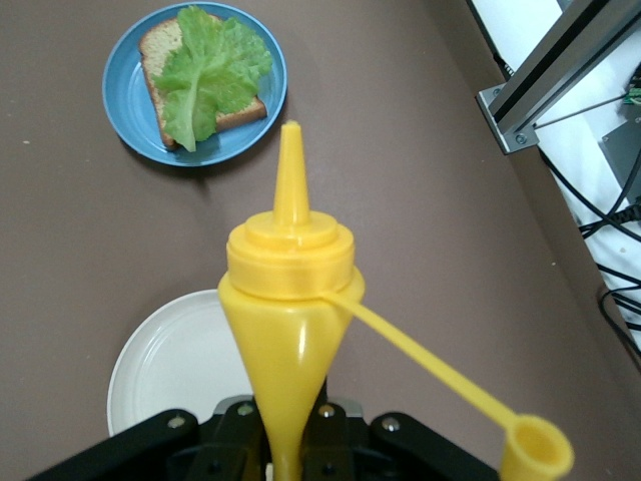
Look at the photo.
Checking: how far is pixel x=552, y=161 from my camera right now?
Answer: The depth is 43.7 cm.
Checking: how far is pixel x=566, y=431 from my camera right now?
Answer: The depth is 37.5 cm.
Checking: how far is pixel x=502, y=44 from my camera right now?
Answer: The depth is 46.6 cm.
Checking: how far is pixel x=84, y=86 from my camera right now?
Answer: The depth is 44.7 cm.
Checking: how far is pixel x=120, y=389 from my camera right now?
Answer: The depth is 36.3 cm.
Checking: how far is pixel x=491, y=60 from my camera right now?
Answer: The depth is 46.1 cm.
